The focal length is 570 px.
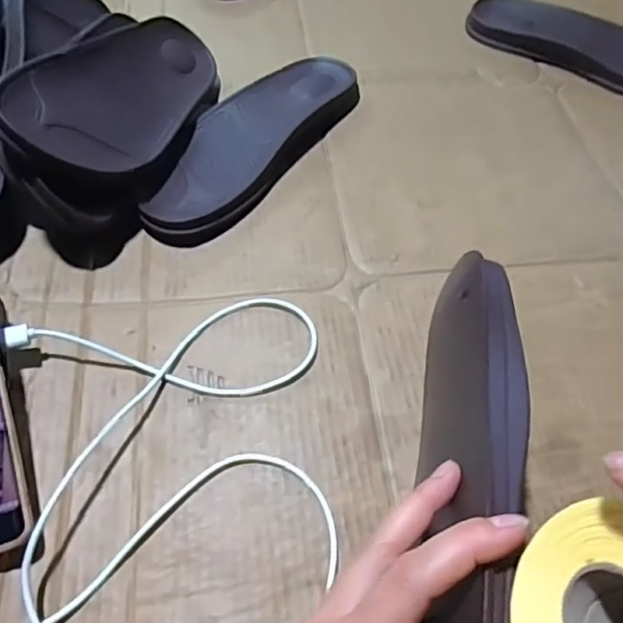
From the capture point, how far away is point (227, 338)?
15.00 inches

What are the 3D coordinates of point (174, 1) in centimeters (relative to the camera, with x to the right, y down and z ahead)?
(-15.5, -35.1, 65.1)

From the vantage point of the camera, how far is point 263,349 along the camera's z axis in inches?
14.79

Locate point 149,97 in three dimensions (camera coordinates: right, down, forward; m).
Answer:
(-0.132, -0.173, 0.466)

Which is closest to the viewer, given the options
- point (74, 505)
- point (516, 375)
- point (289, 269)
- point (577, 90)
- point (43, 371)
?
point (516, 375)

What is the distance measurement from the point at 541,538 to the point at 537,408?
0.179 metres

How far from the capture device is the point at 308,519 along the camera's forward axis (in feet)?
1.024

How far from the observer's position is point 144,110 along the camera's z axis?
453 mm

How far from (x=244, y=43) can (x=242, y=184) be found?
0.810 ft

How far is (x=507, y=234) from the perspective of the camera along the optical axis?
1.444ft

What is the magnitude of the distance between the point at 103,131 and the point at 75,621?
0.313 m

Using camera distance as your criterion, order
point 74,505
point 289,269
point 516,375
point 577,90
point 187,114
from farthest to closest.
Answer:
point 577,90 > point 187,114 > point 289,269 > point 74,505 > point 516,375

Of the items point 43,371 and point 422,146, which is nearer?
point 43,371

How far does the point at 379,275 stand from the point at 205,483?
0.618 feet

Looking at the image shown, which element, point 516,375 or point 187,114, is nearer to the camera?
point 516,375

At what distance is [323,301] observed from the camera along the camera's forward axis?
39.8 cm

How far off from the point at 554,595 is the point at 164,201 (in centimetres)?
36.3

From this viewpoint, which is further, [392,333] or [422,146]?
[422,146]

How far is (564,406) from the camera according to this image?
0.359 m

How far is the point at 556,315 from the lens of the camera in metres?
0.395

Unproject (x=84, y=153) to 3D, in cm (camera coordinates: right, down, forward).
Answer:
(-15.4, -10.8, 39.1)

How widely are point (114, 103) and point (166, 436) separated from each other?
0.845 ft

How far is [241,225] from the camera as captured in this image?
0.443 metres
